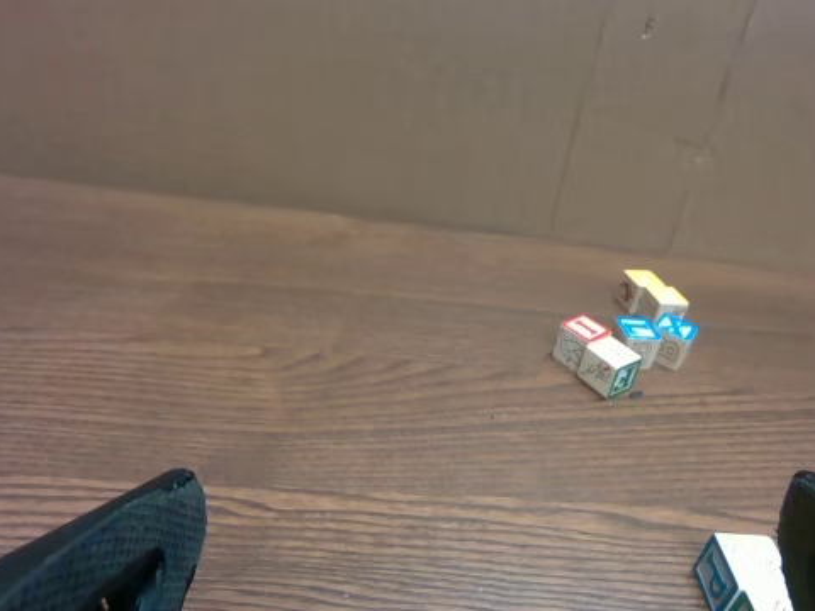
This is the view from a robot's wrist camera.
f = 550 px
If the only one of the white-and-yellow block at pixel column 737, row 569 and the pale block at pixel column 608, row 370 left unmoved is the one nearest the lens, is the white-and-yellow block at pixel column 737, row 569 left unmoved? yes
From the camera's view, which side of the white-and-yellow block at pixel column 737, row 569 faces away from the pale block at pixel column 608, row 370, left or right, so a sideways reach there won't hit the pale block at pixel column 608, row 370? right
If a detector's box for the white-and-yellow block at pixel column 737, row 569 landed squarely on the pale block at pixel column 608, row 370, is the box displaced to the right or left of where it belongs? left
